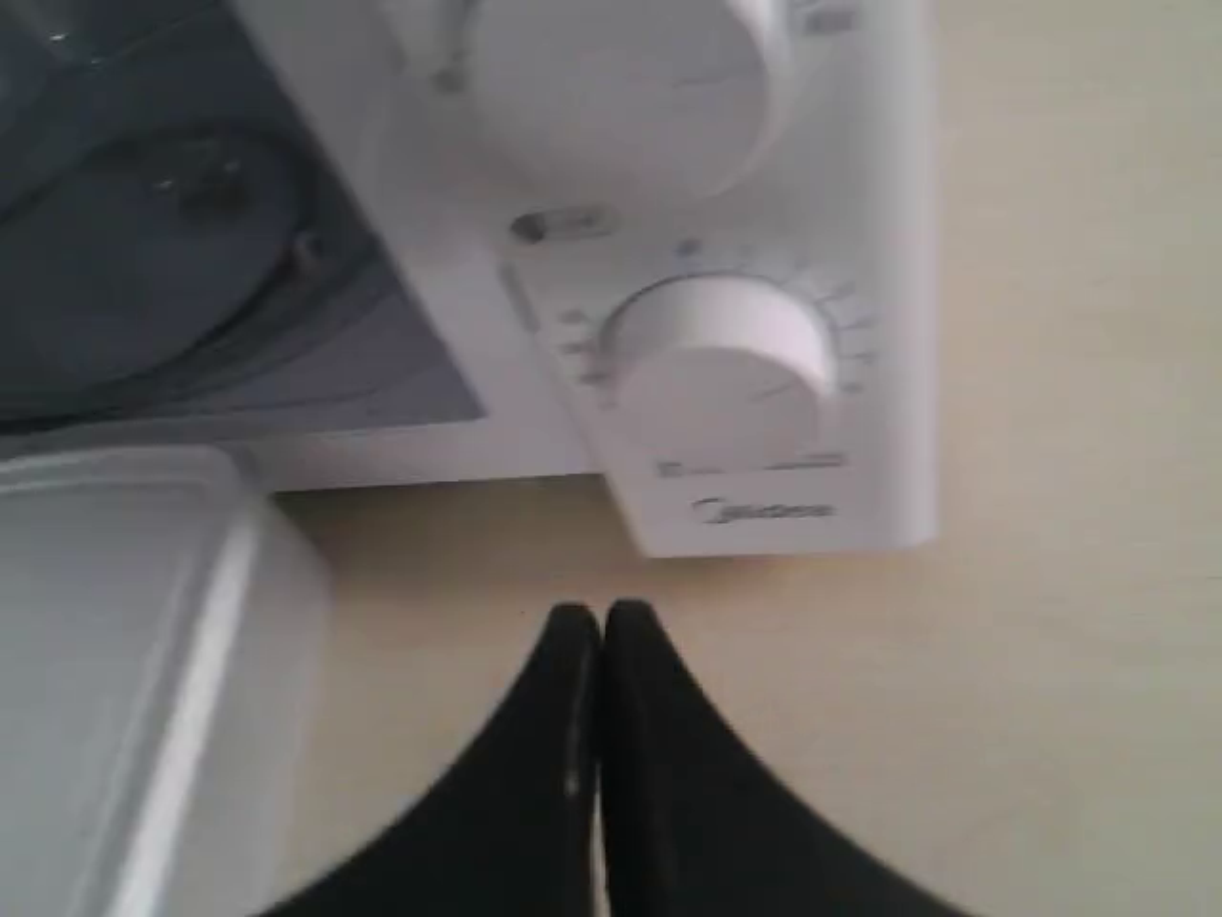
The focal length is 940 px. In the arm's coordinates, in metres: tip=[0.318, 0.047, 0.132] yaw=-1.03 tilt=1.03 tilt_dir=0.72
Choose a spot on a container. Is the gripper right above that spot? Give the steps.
Container: pixel (117, 652)
Going straight down, the gripper lands at: (756, 898)
Gap right in the picture ≈ -0.165 m
Gap up in the picture ≈ 0.059 m
Picture right, in the arm's axes = (cos(yaw), sin(yaw)) = (cos(-1.03), sin(-1.03)) = (0.515, -0.857)
Picture up, in the arm's axes = (-sin(yaw), cos(yaw)) = (0.857, 0.515)
Move = gap right * picture right + gap up * picture up = -0.165 * (0.515, -0.857) + 0.059 * (0.857, 0.515) = (-0.034, 0.172) m
Goal = tip + move = (0.318, 0.047) + (-0.034, 0.172) = (0.284, 0.219) m
Distance to move = sqrt((-0.034)^2 + 0.172^2) = 0.175 m
Lined up (within 0.02 m)? 0.175 >= 0.02, so no
